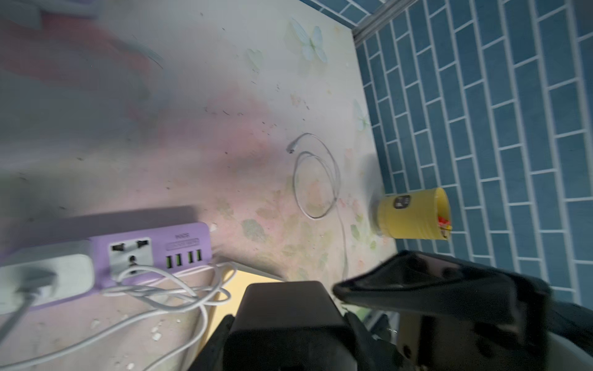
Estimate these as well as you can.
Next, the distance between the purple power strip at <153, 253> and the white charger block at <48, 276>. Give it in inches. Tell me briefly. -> Best guess: 3.4 inches.
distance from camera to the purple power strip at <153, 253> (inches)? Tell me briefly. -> 8.5 inches.
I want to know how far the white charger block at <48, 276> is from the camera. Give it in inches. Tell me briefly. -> Looks like 5.2 inches.
